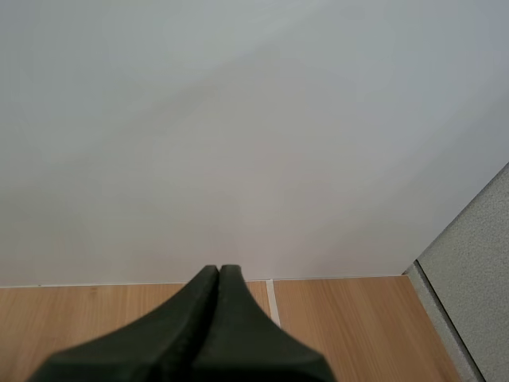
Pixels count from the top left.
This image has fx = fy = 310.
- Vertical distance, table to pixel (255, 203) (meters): 0.193
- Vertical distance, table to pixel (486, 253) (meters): 0.167
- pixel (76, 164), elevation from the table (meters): 0.248
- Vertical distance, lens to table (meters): 0.467
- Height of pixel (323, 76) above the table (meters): 0.361
